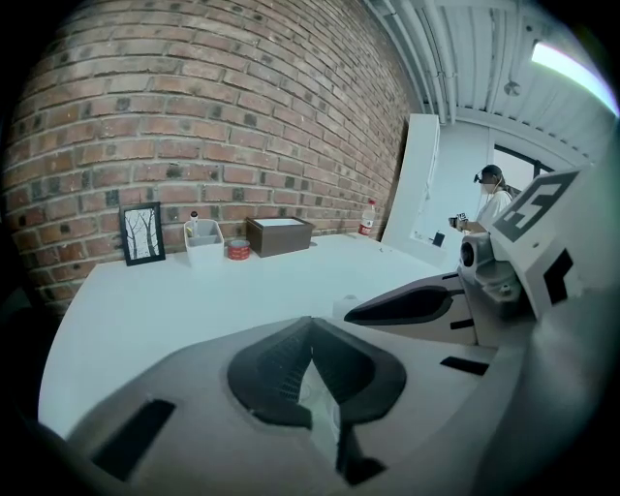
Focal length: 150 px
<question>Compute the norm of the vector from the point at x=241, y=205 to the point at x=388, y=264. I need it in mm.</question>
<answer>583</answer>
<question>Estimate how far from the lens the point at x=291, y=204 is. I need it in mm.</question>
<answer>567</answer>
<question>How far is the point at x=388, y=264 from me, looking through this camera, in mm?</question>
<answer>542</answer>
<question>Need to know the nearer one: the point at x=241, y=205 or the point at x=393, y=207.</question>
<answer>point at x=241, y=205</answer>
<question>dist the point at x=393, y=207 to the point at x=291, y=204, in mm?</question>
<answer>1049</answer>
